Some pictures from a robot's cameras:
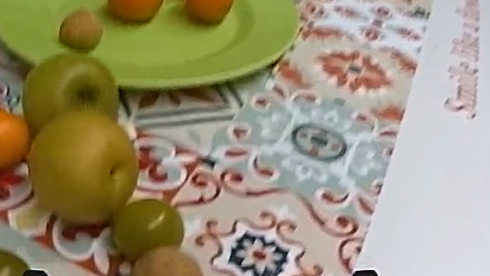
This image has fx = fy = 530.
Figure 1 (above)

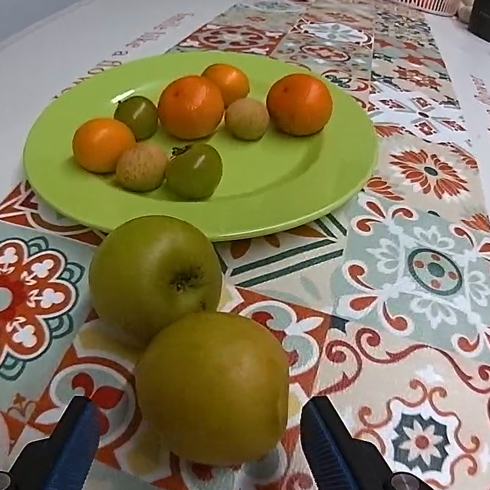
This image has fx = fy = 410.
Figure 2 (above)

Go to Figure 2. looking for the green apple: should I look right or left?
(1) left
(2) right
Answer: 1
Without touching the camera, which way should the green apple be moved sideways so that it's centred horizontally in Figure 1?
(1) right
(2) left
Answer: 1
